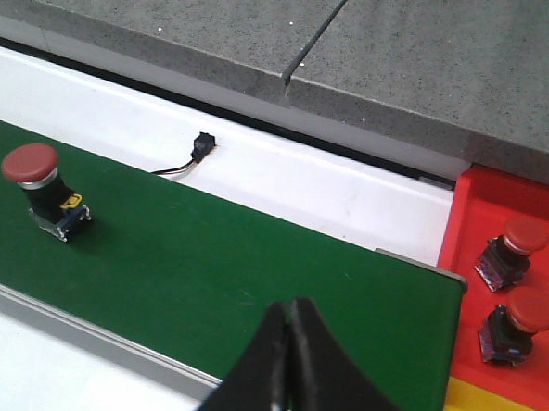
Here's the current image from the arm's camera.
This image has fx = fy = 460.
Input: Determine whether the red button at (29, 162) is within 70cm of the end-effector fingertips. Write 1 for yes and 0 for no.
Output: 1
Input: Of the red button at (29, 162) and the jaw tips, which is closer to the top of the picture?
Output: the red button at (29, 162)
